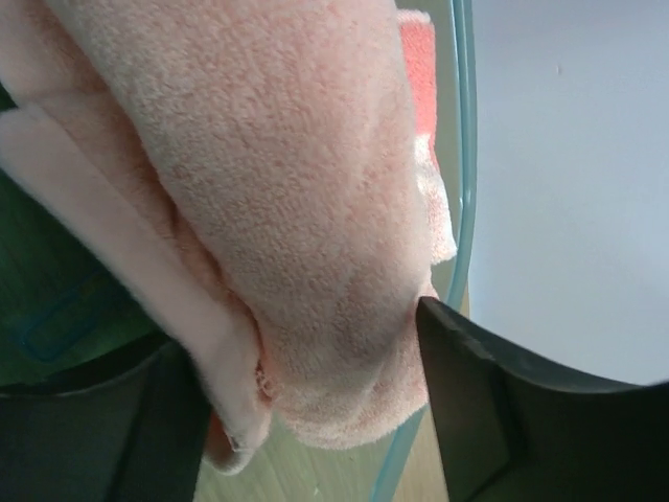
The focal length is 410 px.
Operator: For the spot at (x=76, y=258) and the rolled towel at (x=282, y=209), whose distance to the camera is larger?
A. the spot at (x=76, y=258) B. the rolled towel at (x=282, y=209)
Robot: A.
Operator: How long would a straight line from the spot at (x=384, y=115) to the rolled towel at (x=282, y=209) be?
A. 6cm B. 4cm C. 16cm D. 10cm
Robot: B.
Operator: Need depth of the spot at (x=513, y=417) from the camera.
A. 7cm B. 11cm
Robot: A.
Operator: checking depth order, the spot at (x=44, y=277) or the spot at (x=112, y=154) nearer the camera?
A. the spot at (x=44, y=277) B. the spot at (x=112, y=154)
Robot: B.
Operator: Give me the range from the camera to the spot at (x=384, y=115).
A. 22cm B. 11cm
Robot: B.
